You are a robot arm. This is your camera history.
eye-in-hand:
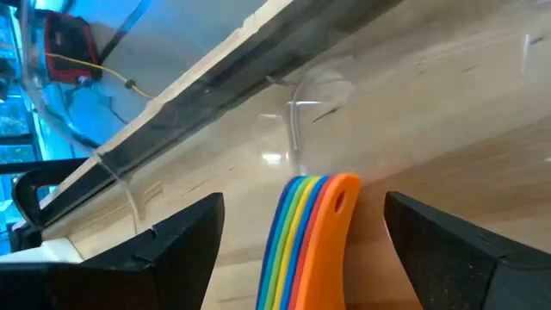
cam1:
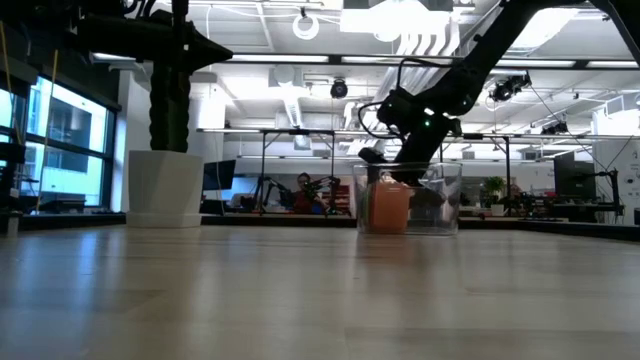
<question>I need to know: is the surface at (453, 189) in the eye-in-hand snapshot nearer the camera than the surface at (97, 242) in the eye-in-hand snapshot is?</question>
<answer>yes</answer>
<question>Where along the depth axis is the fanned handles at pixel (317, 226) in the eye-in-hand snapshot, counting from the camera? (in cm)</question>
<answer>9.9</answer>
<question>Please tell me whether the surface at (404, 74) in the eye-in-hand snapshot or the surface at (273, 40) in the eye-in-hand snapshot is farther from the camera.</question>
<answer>surface at (273, 40) in the eye-in-hand snapshot</answer>
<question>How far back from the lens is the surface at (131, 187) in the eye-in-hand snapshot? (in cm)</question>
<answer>26.5</answer>
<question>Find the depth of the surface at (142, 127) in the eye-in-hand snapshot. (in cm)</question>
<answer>21.8</answer>
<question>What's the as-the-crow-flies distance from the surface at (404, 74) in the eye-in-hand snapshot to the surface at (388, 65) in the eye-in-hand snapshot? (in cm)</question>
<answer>0.8</answer>
